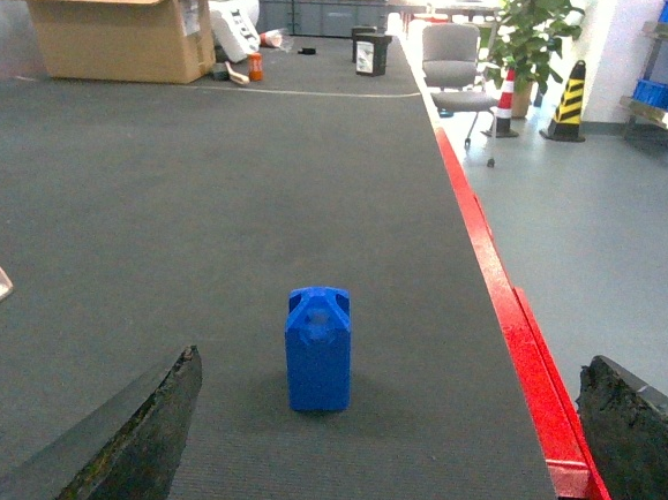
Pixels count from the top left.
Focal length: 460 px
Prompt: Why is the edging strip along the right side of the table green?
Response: The strip along the right side of the table is actually red, not green.

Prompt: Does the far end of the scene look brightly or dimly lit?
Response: Brightly lit

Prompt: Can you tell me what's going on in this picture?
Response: A small blue block-like object stands on a large dark surface between two black gripper fingers, with a cardboard box, a grey chair, a plant and warning cones in the background.

Prompt: Estimate the camera's range to the dark tabletop near (x=202, y=206).
Response: 68.4 centimetres.

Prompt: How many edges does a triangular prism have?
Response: Nine edges

